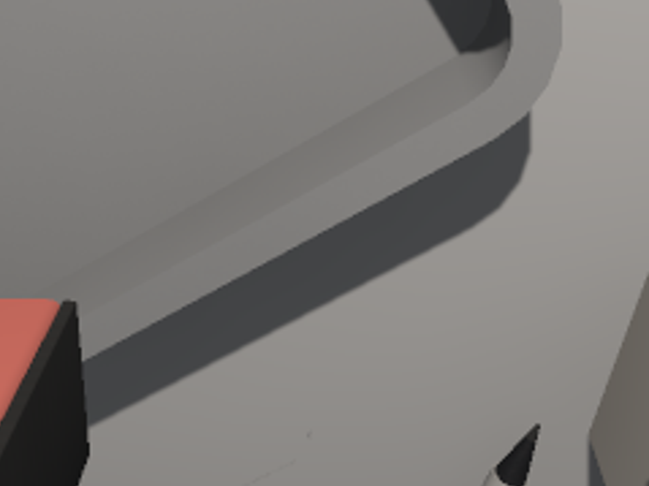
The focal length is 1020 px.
Operator: Need depth of the point at (568, 419) from the camera. Use cm. Digits only.
Robot: 21.7
Operator: does the camera sit more than 20 cm from the point at (427, 17)
Yes or no?
Robot: No.
Operator: Find the distance between the point at (612, 400) and the camera. Use cm. Digits only.
Robot: 20.8
Operator: depth of the point at (528, 120)
Use cm. Digits only.
Robot: 18.4
Operator: Find the distance between the point at (324, 153) and the camera. Use cm. Digits only.
Robot: 17.3
